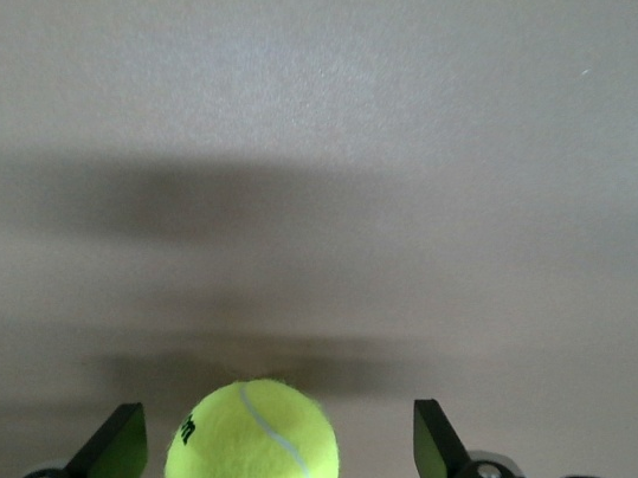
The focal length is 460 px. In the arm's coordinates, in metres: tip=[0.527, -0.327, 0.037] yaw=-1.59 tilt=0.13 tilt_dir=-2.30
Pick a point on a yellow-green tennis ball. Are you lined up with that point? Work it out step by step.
Yellow-green tennis ball: at (252, 456)
Where the gripper would land: (281, 428)
Gap right in the picture ~ -0.010 m
Gap up in the picture ~ 0.000 m
Picture right, in the arm's axes = (cos(yaw), sin(yaw)) = (cos(-1.59), sin(-1.59)) = (-0.019, -1.000)
Picture up, in the arm's axes = (-sin(yaw), cos(yaw)) = (1.000, -0.019)
Move = gap right * picture right + gap up * picture up = -0.010 * (-0.019, -1.000) + 0.000 * (1.000, -0.019) = (0.000, 0.010) m
New position = tip + move = (0.527, -0.327) + (0.000, 0.010) = (0.527, -0.317) m
Length of the move = sqrt(0.000**2 + 0.010**2) = 0.010 m
Lined up (within 0.02 m)? 0.010 < 0.02, so yes
